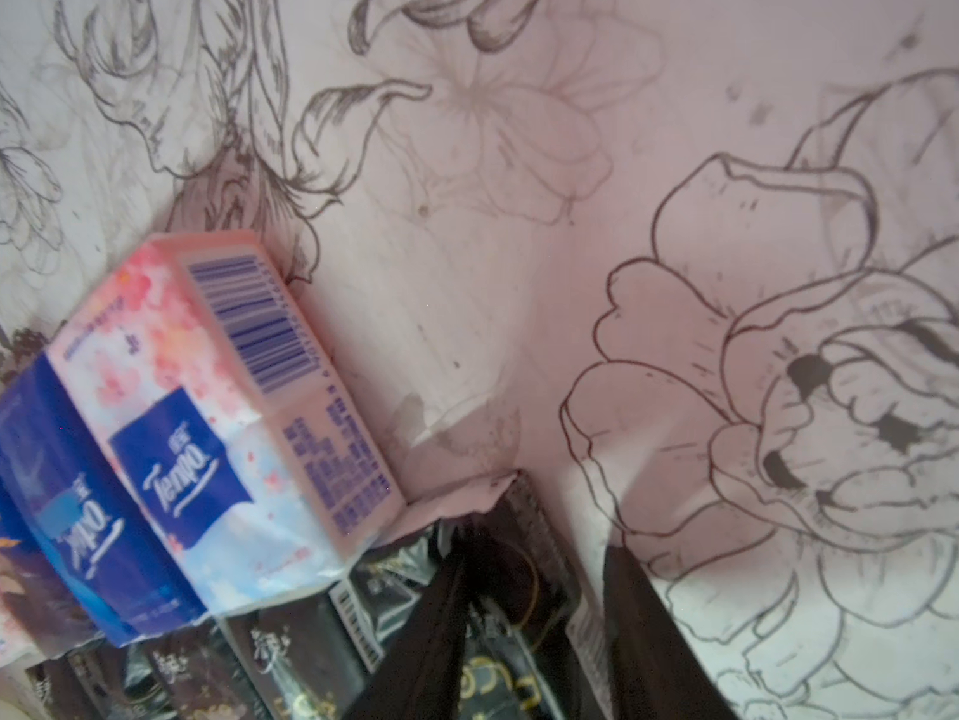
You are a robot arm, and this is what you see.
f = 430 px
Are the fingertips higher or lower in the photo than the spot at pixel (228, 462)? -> lower
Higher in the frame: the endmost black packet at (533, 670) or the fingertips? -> the fingertips
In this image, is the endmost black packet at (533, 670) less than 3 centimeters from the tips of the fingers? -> yep
